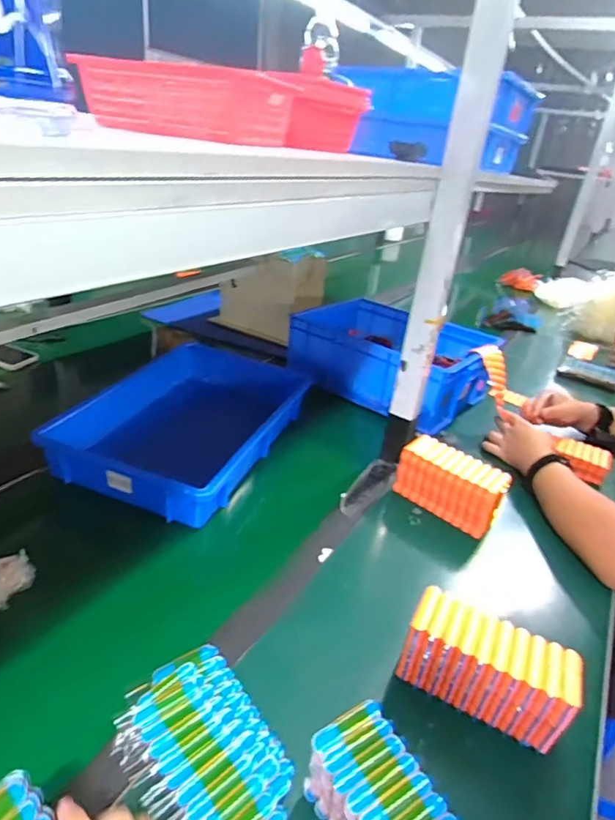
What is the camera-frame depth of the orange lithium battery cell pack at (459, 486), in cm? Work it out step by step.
Edge pixels: (399, 457), (499, 507)
Physical span across the line of sight ~ 18.0 cm
Span in pixels = sqrt((499 - 399)**2 + (507 - 457)**2) = 112 px
Focal length ~ 510 px
Depth = focal length * physical span / span in pixels = 510 * 18.0 / 112 = 82.0 cm
